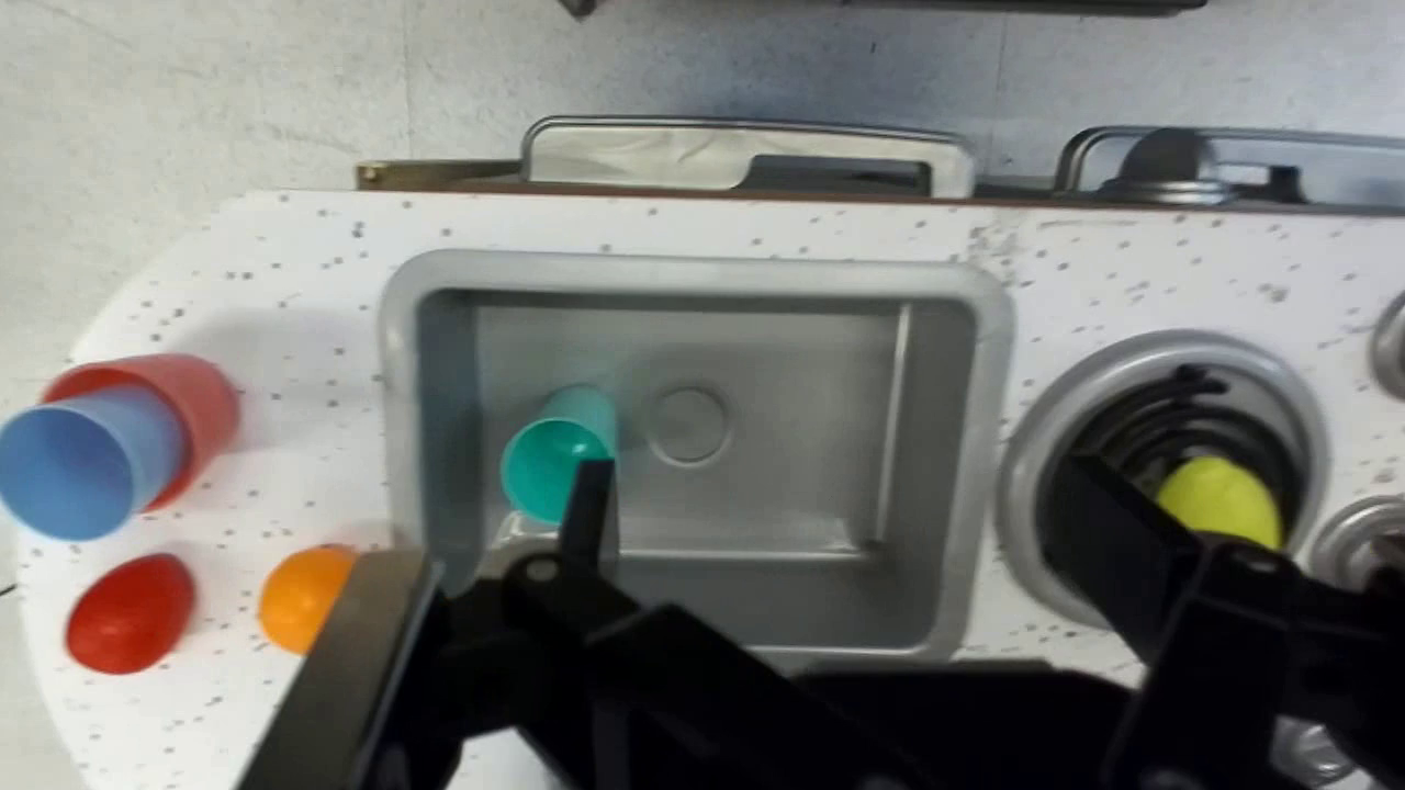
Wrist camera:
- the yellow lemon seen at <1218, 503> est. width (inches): 1.1
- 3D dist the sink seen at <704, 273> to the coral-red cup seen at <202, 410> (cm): 19.9
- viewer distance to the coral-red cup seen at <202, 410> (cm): 30.7
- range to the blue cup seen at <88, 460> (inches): 11.0
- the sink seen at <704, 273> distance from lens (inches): 12.6
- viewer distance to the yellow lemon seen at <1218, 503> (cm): 29.7
